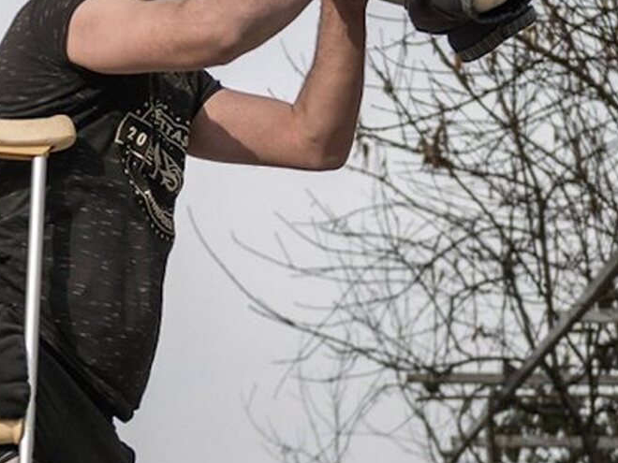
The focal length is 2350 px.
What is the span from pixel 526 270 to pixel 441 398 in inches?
32.6

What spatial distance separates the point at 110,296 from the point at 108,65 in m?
0.33

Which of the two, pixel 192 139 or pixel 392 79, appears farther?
pixel 392 79

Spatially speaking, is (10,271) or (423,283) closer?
(10,271)

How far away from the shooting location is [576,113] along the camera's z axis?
36.5 ft

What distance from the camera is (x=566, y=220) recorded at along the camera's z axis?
12184 millimetres

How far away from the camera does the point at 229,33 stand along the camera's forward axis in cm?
314

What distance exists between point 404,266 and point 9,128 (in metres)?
9.59

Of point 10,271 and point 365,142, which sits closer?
point 10,271

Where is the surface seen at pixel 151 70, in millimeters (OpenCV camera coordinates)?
(-220, -225, 3271)

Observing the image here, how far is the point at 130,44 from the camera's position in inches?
128

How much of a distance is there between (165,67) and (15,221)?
31 cm

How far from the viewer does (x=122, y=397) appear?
10.8 ft

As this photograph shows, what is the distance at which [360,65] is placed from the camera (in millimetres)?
3630

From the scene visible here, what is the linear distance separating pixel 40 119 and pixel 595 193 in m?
8.23

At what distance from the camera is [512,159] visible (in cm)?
1164

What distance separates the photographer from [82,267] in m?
3.27

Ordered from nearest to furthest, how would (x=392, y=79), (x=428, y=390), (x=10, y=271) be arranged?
1. (x=10, y=271)
2. (x=392, y=79)
3. (x=428, y=390)

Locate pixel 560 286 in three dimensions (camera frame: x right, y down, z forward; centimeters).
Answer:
(133, 29, 1258)

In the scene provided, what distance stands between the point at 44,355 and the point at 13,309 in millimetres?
85

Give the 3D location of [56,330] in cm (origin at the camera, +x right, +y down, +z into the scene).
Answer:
(-35, 14, 325)

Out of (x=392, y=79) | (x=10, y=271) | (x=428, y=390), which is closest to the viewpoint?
(x=10, y=271)

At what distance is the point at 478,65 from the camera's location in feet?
35.0
